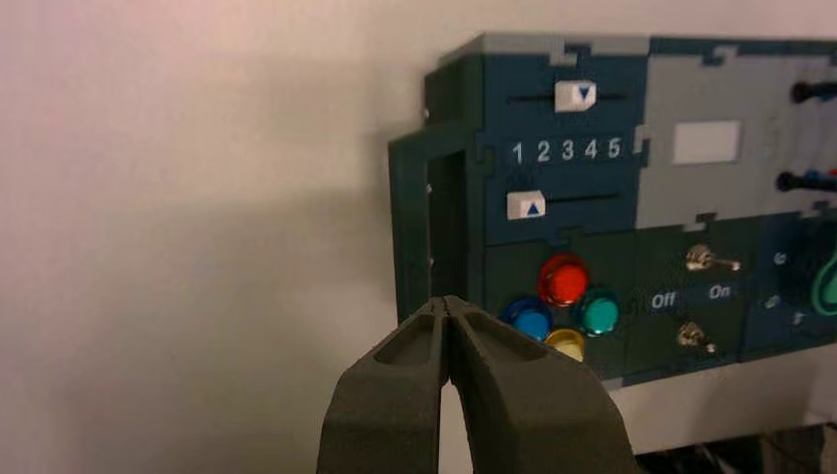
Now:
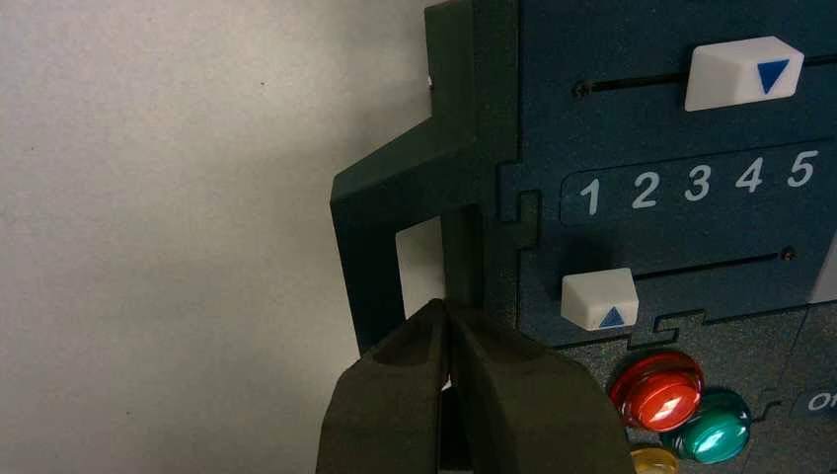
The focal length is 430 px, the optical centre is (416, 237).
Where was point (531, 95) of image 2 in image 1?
[492, 96]
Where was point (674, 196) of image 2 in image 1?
[557, 155]
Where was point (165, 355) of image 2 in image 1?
[225, 294]
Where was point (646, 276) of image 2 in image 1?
[549, 201]
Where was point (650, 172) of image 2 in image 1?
[544, 141]
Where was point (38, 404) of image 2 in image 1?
[113, 332]
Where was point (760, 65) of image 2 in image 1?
[579, 88]
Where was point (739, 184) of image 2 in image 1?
[587, 152]
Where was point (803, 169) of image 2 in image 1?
[615, 148]
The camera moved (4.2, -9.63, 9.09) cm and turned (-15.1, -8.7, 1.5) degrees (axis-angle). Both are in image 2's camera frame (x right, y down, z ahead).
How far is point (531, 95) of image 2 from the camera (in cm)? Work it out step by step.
Same point in image 1: (492, 96)
Lens distortion: small
With the camera's turn undone = (492, 96) rotated by (15.1, 8.7, -1.5) degrees = (572, -58)
Shift in y = -58 - 95 = -153 px
Pixels from centre = -58 - 237 = -295 px
Depth = (focal length * move down - pixels from centre * move ahead) / shift = (430 * (-9.63) - (-295) * 9.09) / (-153) = (-4140.9 - (-2681.55)) / (-153) = -1459.35 / (-153) = 9.5 cm
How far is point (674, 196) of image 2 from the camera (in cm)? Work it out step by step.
Same point in image 1: (557, 155)
Lens distortion: small
With the camera's turn undone = (557, 155) rotated by (15.1, 8.7, -1.5) degrees = (648, 12)
Shift in y = 12 - 196 = -184 px
Pixels from centre = 12 - 237 = -225 px
Depth = (focal length * move down - pixels from centre * move ahead) / shift = (430 * (-9.63) - (-225) * 9.09) / (-184) = (-4140.9 - (-2045.25)) / (-184) = -2095.65 / (-184) = 11.4 cm
